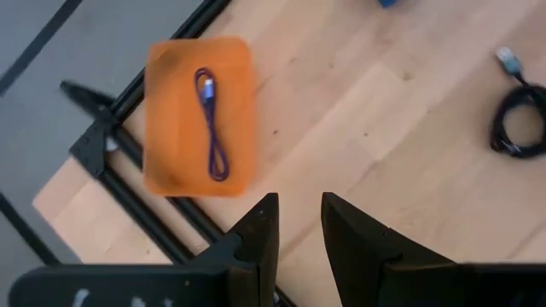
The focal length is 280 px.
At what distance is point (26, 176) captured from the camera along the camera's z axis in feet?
4.399

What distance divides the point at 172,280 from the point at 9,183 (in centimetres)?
185.3

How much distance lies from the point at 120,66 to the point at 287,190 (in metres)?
1.235

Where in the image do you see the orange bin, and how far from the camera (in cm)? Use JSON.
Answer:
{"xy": [162, 111], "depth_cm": 36.2}

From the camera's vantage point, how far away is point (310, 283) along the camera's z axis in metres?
0.364

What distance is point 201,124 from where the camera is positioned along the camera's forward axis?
1.276 ft

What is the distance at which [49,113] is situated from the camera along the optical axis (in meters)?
1.326

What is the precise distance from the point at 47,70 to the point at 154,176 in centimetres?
143.9

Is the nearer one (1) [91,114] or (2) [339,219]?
(2) [339,219]

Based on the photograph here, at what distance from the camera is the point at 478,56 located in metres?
0.344

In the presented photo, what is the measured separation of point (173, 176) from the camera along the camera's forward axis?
0.386 m

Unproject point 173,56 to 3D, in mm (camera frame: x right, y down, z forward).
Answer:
(-127, -124, 342)

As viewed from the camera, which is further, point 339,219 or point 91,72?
point 91,72

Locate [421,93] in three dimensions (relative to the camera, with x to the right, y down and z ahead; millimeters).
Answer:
(187, -80, 352)

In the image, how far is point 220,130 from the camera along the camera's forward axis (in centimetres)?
38.5

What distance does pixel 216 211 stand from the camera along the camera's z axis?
0.382 m

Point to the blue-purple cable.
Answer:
(212, 124)

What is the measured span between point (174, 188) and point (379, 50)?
32.1cm

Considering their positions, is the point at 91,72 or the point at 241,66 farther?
the point at 91,72
